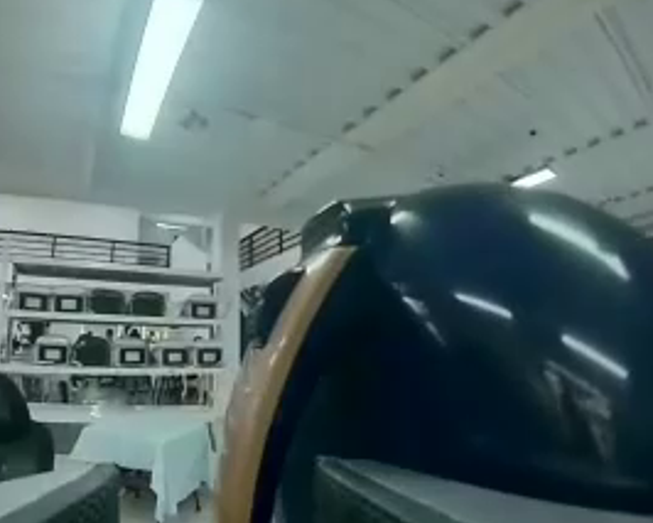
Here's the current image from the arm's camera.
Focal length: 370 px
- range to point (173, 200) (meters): 3.5
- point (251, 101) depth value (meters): 2.5
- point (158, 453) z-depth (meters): 1.7
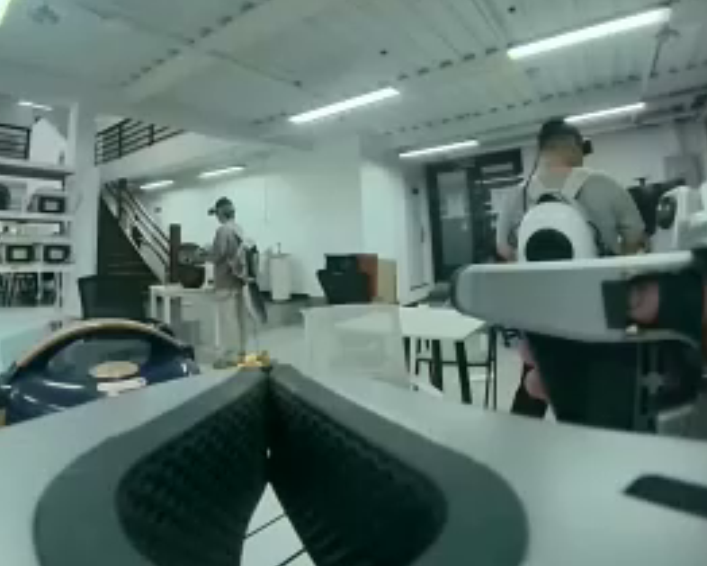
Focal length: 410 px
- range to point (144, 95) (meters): 3.3
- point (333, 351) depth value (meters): 2.0
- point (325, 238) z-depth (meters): 6.0
